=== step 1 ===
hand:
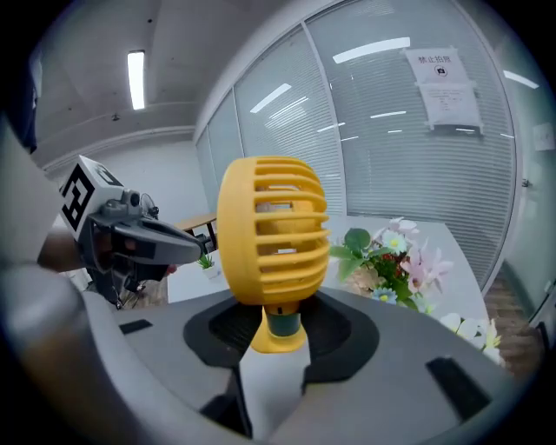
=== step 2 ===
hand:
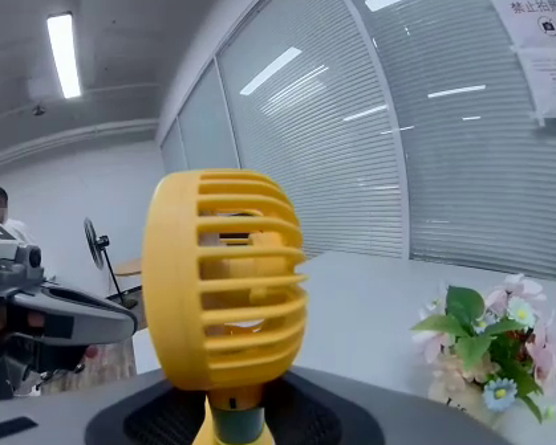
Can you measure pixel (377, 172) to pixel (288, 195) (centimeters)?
Straight-line distance, pixel (377, 172) to pixel (288, 195): 53.6 cm.
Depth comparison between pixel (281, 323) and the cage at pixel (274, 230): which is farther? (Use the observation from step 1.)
Ranking pixel (281, 323) and the cage at pixel (274, 230) by depth, the farther comes out as pixel (281, 323).
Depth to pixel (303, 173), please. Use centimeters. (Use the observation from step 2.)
The camera is separated from pixel (303, 173) by 114.6 cm.
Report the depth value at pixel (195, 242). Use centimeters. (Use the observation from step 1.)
Looking through the camera, pixel (195, 242) is about 14.7 cm away.
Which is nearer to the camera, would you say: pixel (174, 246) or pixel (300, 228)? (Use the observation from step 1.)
Between pixel (174, 246) and pixel (300, 228), the lens is nearest to pixel (300, 228).
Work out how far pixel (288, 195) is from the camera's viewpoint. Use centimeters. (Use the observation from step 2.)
Measured from the camera, pixel (288, 195) is 125.4 cm away.
